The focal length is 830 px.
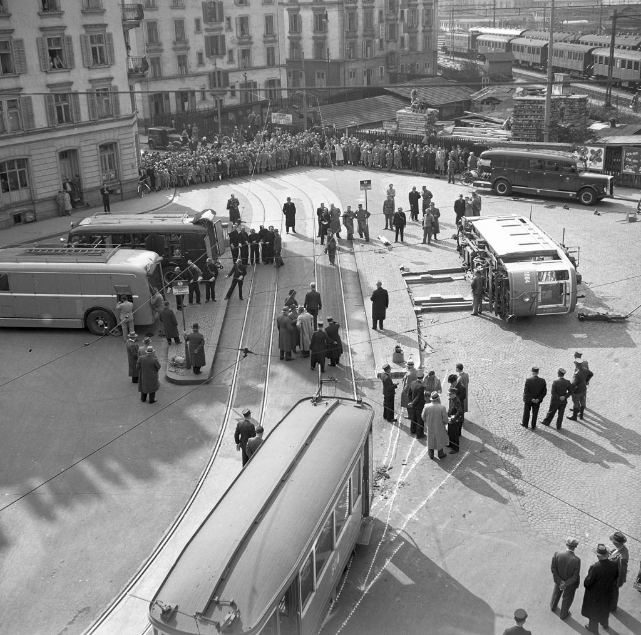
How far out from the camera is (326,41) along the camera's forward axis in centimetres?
7719

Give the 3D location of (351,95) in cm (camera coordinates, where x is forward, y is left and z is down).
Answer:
(7150, -266, -1911)

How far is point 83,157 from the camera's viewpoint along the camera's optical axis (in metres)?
38.6

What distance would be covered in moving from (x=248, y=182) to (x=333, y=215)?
1381cm

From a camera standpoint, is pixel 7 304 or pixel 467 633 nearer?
pixel 467 633

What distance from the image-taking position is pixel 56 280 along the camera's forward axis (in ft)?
72.4

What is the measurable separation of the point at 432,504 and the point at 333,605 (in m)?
3.17

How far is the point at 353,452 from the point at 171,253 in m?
16.0

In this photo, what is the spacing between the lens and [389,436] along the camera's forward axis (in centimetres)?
1652

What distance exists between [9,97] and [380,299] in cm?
2130

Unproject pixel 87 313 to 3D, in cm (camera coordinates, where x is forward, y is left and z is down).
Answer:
(2216, 620, -10)

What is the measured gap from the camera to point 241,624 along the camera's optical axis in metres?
8.60

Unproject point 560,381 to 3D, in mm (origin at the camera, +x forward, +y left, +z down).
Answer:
(16078, -4642, 1235)

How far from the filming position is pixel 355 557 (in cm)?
1261

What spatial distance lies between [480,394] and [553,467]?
327 centimetres

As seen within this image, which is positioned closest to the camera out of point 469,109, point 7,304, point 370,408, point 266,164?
point 370,408

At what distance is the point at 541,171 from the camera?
35.3 m

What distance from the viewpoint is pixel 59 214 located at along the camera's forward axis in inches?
1490

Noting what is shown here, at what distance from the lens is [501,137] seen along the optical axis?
49688mm

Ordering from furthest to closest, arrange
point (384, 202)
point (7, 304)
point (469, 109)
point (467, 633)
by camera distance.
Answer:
point (469, 109) > point (384, 202) > point (7, 304) > point (467, 633)

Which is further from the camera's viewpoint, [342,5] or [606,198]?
[342,5]

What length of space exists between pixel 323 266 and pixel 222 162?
17602 mm

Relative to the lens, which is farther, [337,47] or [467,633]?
[337,47]
